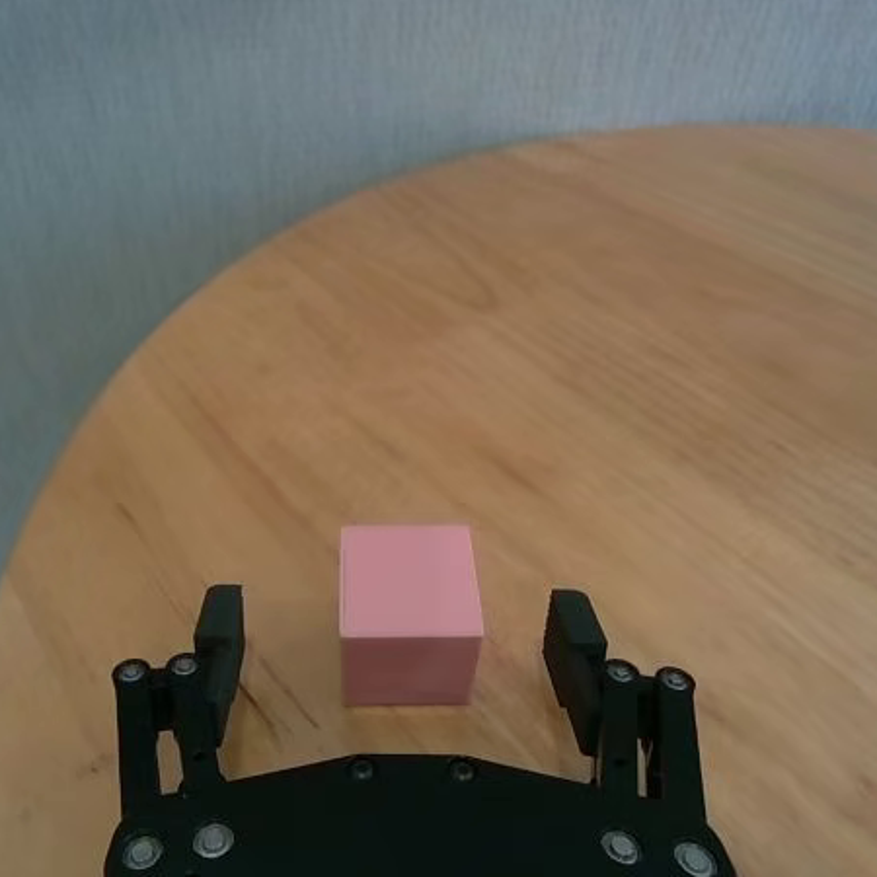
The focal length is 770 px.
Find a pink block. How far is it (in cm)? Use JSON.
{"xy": [410, 609], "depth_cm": 16.3}
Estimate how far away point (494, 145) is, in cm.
42.1
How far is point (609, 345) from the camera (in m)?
0.28
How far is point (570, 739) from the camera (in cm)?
17.2
